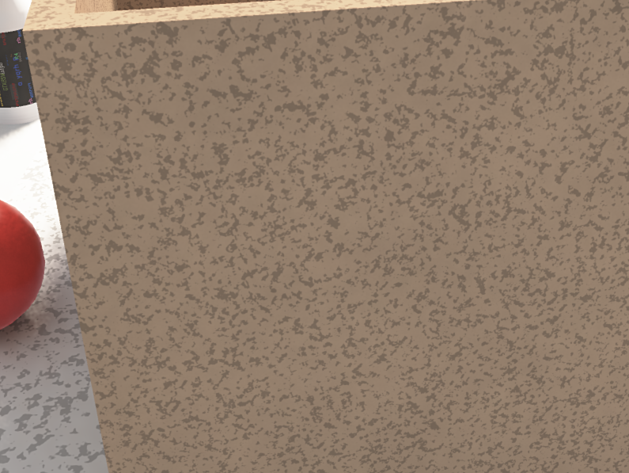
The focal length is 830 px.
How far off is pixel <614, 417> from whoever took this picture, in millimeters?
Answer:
311 mm
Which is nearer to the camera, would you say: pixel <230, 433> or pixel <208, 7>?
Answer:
pixel <208, 7>
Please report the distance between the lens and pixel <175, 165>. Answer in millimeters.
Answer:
221 mm
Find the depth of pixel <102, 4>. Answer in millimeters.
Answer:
355 mm
